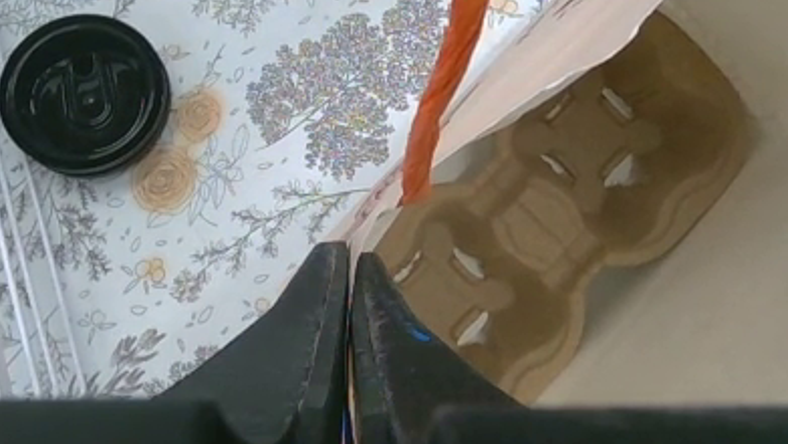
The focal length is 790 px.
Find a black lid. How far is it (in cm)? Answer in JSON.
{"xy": [81, 83], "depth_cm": 44.6}
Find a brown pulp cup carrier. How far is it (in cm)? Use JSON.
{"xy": [609, 172], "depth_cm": 38.4}
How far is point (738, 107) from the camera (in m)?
0.352
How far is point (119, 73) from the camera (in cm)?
44.4
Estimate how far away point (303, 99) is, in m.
0.447
